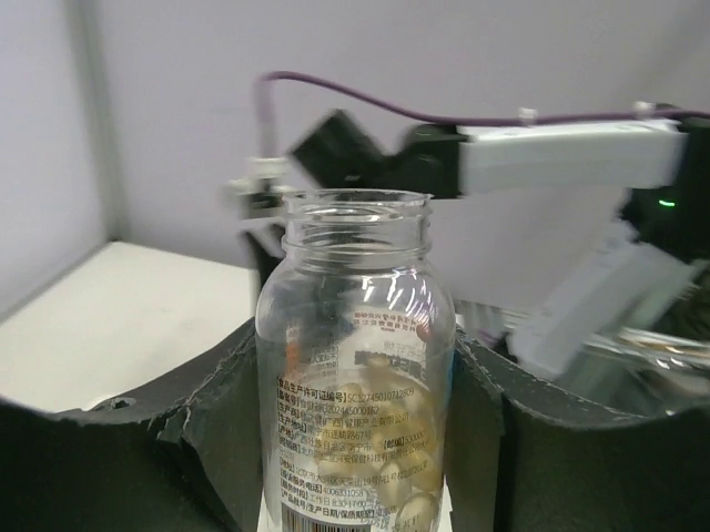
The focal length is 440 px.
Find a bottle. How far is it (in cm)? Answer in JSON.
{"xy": [356, 318], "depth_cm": 9.2}
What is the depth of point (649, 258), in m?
0.416
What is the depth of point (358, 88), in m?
0.713
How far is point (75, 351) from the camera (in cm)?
61.7
